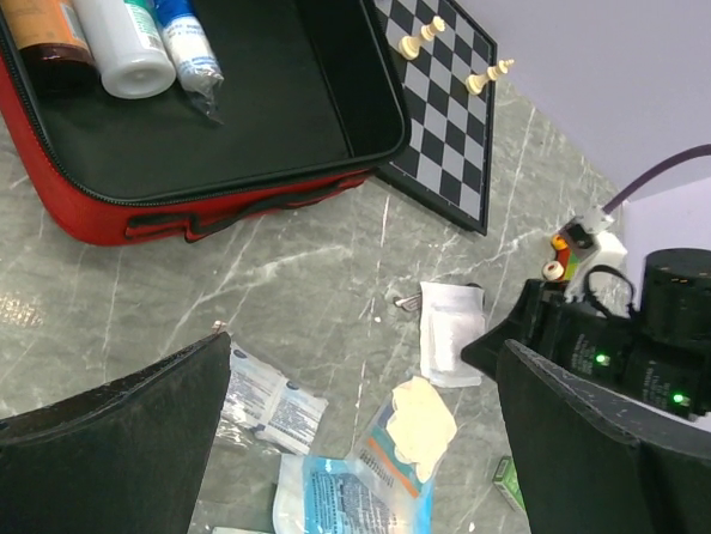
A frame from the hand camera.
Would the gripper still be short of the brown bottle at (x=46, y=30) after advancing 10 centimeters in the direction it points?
Yes.
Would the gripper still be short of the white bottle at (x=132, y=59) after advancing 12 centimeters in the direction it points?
Yes.
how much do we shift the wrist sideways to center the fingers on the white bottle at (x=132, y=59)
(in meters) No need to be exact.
0.15 left
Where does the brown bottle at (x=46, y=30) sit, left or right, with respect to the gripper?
left
